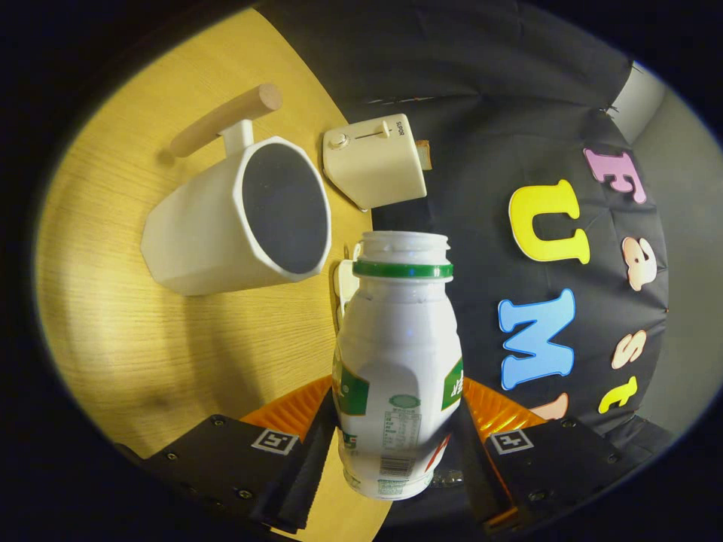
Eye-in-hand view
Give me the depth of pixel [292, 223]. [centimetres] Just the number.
14.0
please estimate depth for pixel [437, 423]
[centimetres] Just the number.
8.2
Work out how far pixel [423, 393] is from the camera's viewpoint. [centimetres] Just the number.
7.9
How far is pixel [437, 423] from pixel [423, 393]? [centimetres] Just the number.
2.4
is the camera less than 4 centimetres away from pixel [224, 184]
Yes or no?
no
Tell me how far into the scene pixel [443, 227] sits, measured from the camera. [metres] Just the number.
0.681
